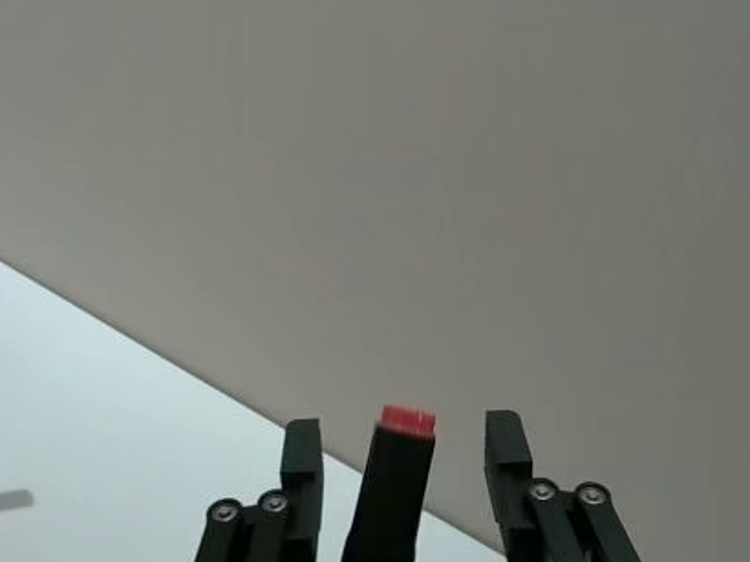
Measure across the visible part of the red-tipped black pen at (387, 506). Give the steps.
Actual span ~ 1.2 cm
Edges: (358, 500), (421, 513)
Apparent span = sqrt((421 - 358)**2 + (513 - 500)**2) = 64 px
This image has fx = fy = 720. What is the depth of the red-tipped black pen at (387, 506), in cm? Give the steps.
Depth = focal length * actual span / apparent span = 720 * 1.2 / 64 = 13.5 cm
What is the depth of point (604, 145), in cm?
28.0
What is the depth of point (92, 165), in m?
0.431
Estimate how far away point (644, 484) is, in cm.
30.3
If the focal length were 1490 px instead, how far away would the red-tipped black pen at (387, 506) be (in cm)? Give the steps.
Depth = focal length * actual span / apparent span = 1490 * 1.2 / 64 = 27.9 cm
